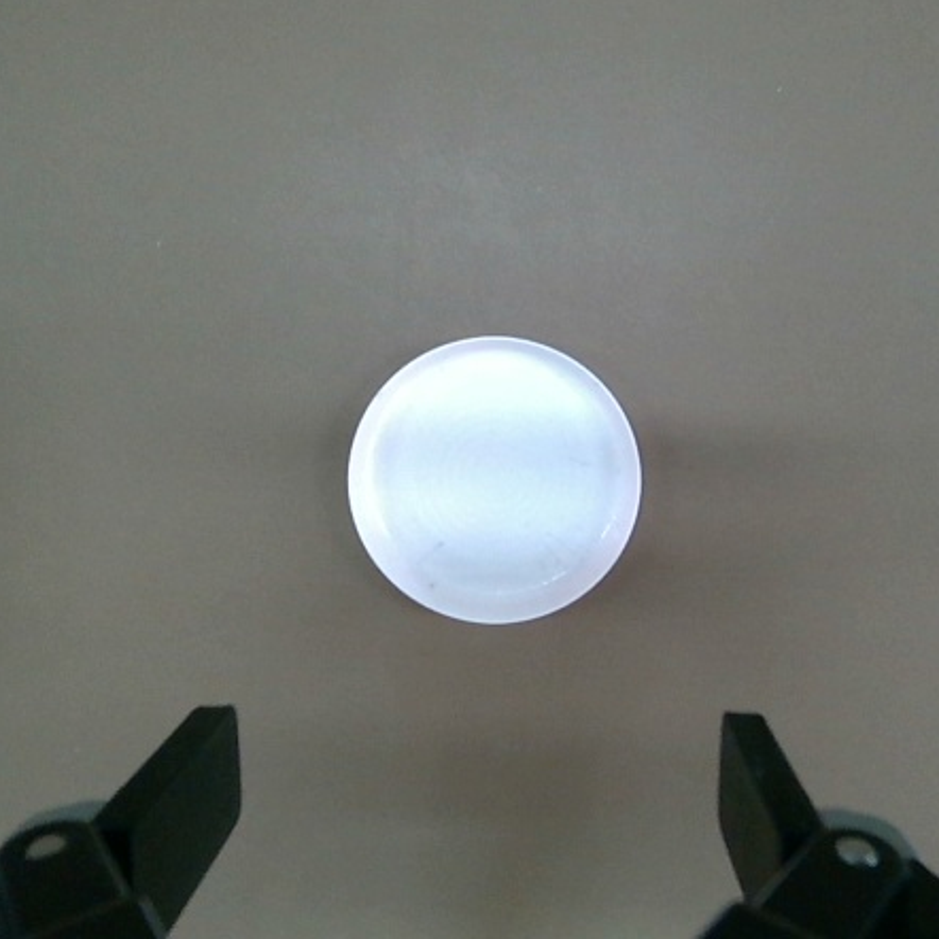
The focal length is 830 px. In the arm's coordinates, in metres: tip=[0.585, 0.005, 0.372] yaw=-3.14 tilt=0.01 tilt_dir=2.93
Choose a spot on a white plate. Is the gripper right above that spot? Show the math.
White plate: pixel (496, 476)
Spot straight below the gripper: (513, 457)
Error right in the picture ≈ -0.011 m
Error up in the picture ≈ -0.012 m
Picture right, in the arm's axes = (cos(yaw), sin(yaw)) = (cos(-3.14), sin(-3.14)) = (-1.000, -0.002)
Picture up, in the arm's axes = (-sin(yaw), cos(yaw)) = (0.002, -1.000)
Move = error right · picture right + error up · picture up = -0.011 · (-1.000, -0.002) + (-0.012) · (0.002, -1.000) = (0.011, 0.012) m
New position = tip + move = (0.585, 0.005) + (0.011, 0.012) = (0.596, 0.017) m
Length of the move = √(0.011² + 0.012²) = 0.016 m
Lined up (within 0.02 m)? 0.016 < 0.02, so yes
